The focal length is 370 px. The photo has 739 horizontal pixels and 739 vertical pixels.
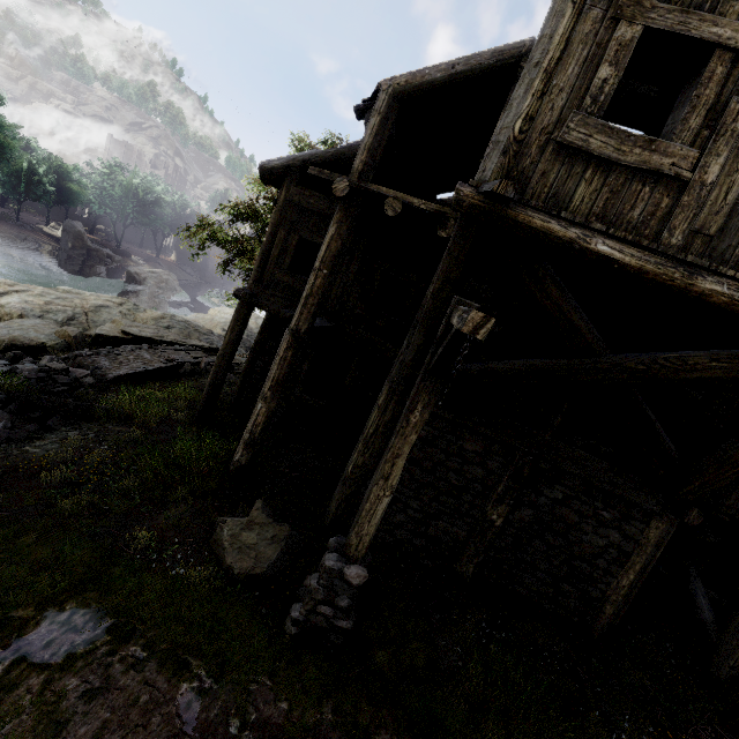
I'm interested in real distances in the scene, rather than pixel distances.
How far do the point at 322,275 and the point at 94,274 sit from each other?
47.1 metres

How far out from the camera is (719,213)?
12.1ft

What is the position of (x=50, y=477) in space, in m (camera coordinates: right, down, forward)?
(-5.85, 1.98, 6.77)

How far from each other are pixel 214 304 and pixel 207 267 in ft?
80.9

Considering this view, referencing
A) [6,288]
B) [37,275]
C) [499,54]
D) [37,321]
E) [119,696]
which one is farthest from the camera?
[37,275]

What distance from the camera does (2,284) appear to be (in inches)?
706

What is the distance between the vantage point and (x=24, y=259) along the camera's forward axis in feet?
113

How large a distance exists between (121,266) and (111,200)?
947 cm

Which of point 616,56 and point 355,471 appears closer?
point 616,56

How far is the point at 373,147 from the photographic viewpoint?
20.9 feet

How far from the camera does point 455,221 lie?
636cm

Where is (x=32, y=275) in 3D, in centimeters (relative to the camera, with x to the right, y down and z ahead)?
(-2932, -820, 3219)

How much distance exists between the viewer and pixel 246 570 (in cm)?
552

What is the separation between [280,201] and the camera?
934cm

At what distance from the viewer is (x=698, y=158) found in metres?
3.72

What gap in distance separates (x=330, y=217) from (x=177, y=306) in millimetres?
43374

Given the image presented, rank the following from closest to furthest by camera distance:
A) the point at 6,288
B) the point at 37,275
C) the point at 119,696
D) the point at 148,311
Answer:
1. the point at 119,696
2. the point at 6,288
3. the point at 148,311
4. the point at 37,275

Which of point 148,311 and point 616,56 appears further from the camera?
point 148,311

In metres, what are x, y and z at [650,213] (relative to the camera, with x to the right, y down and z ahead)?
(2.92, -1.62, 3.84)

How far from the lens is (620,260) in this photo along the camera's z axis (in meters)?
3.85

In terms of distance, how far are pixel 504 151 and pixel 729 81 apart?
7.07 ft

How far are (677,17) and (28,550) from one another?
9.55m

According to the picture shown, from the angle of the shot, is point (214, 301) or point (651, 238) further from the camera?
point (214, 301)
